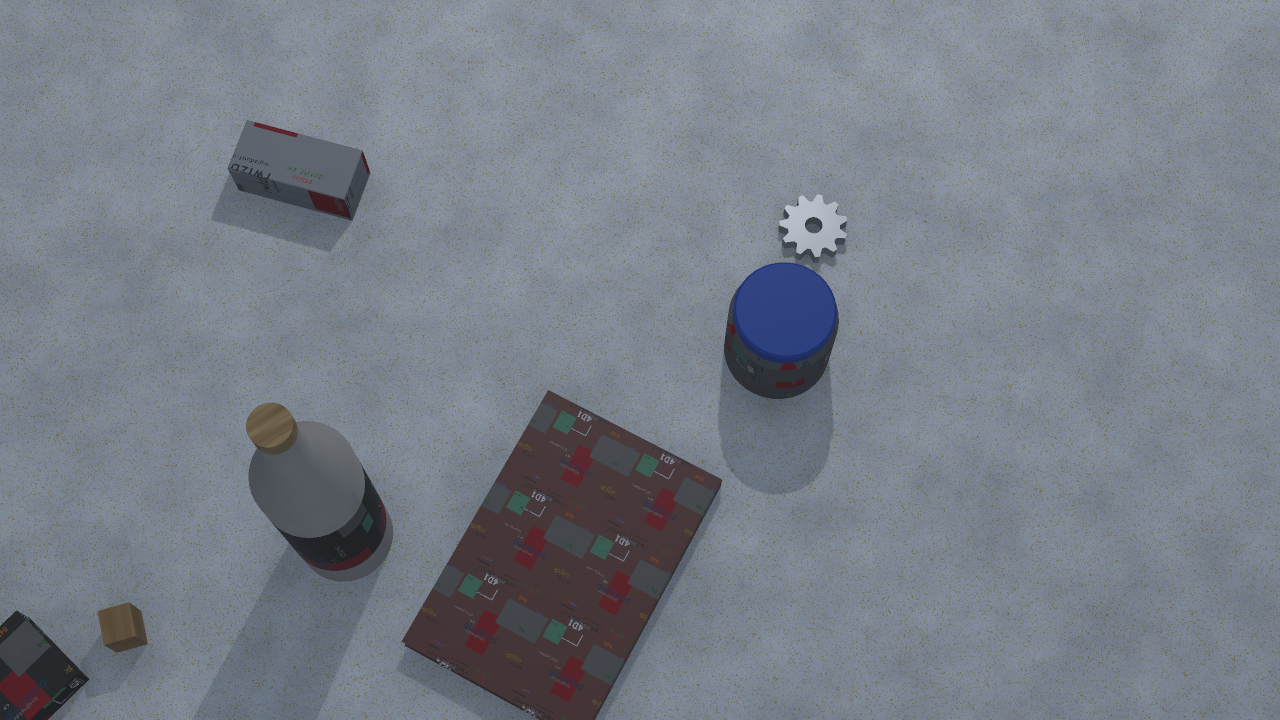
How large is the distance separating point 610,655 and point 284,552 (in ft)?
0.902

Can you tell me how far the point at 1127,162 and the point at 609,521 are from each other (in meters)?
0.548

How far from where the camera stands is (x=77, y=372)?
1438 mm

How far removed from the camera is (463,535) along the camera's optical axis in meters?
1.373

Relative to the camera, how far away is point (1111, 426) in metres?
1.421

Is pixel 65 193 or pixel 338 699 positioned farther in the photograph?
pixel 65 193

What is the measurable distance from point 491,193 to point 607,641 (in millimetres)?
401

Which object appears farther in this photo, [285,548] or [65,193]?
[65,193]

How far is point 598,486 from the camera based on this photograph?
1.385 m

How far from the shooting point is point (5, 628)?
4.385ft

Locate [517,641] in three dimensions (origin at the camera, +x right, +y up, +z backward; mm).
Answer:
(-95, -217, -1345)

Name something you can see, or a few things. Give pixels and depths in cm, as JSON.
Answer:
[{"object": "box", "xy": [299, 170], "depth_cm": 144.8}, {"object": "gear", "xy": [817, 217], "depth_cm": 146.8}]

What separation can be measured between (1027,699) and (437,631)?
18.11 inches

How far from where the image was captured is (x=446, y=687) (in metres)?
1.353

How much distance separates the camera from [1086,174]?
149.5 cm

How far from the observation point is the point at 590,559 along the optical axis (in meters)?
1.366

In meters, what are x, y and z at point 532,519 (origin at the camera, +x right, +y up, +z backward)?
(-0.085, -0.126, -1.377)
